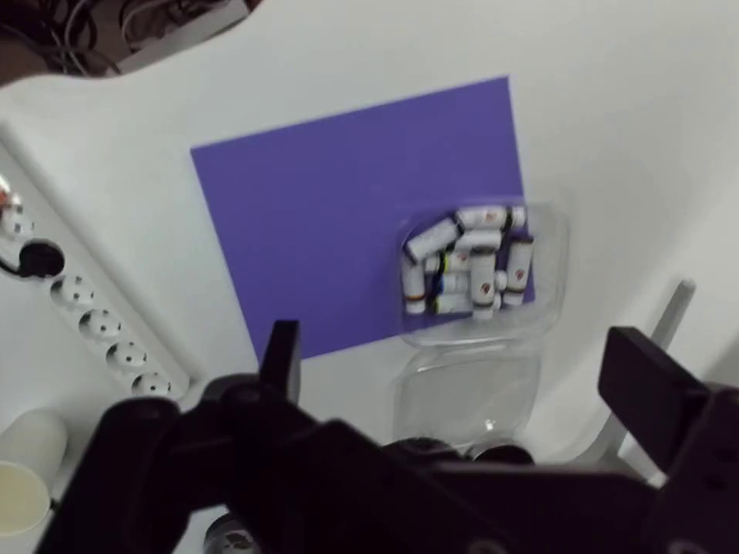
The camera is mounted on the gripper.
Tell me the distance between the purple mat at (314, 225) and the white cup at (3, 485).
Answer:
It's about 39.2 cm.
How far is the white cup at (3, 485) from where the picture was taken?
Answer:
Around 52.8 cm.
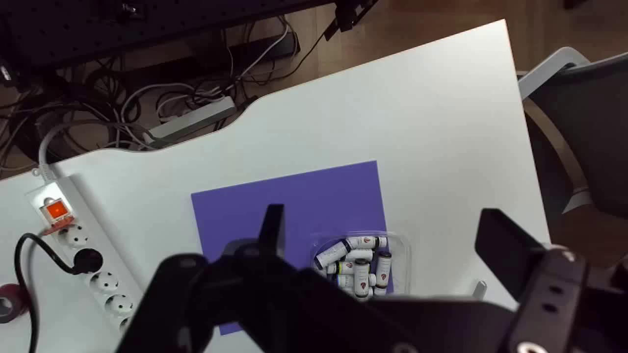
Tell me the distance between the purple mat at (319, 206) and the bottle at (361, 279).
Answer:
It's about 14.7 cm.
How far is the bottle at (361, 279) from where the picture was taken?
Answer:
Around 62.6 cm.
